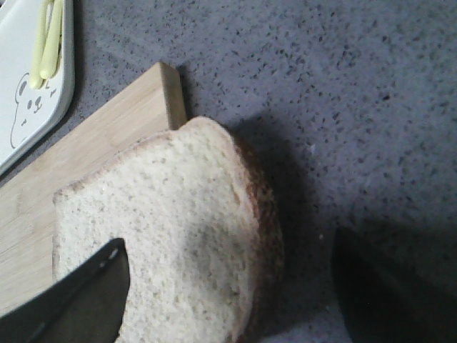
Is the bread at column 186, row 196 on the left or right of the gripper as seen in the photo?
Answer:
left
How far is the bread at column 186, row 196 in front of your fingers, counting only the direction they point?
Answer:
36 millimeters
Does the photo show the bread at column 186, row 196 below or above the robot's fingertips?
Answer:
above
